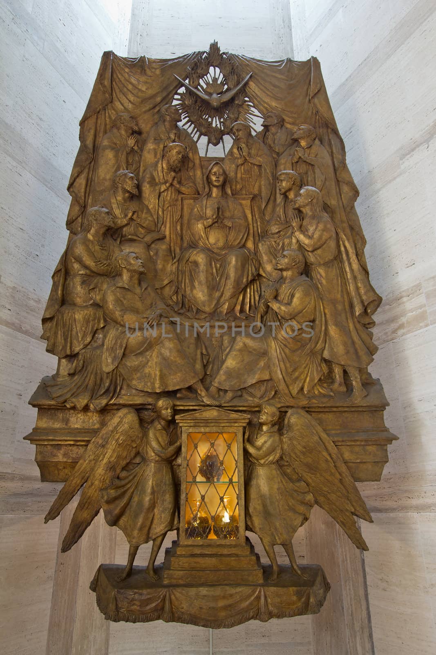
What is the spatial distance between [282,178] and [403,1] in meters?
2.32

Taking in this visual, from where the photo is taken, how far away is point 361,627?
4121 mm

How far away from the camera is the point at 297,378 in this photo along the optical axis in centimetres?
368

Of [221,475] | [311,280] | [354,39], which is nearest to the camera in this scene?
[221,475]

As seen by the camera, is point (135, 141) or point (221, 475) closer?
point (221, 475)

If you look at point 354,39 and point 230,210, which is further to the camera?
point 354,39

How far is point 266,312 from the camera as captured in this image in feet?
13.3

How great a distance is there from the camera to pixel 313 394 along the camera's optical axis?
12.1ft

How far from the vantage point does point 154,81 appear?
4918mm

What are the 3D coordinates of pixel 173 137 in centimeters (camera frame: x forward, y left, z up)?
(465, 42, 178)

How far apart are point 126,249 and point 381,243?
2327mm

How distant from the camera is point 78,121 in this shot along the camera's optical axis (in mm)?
5629

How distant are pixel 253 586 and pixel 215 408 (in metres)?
1.16

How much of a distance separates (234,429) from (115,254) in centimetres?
175

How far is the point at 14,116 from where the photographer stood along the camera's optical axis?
4.74 m

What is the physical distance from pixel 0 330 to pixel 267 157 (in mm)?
2871

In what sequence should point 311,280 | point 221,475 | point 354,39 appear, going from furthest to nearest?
point 354,39, point 311,280, point 221,475

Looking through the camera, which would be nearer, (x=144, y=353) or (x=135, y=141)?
(x=144, y=353)

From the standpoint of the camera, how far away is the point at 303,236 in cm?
405

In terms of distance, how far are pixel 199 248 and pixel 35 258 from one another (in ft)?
5.54

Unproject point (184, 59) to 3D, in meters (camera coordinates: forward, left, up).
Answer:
(5.03, 0.34, 2.72)

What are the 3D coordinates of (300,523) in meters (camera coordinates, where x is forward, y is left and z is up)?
(3.38, -0.56, -1.34)

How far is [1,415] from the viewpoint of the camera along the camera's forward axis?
4.14 meters
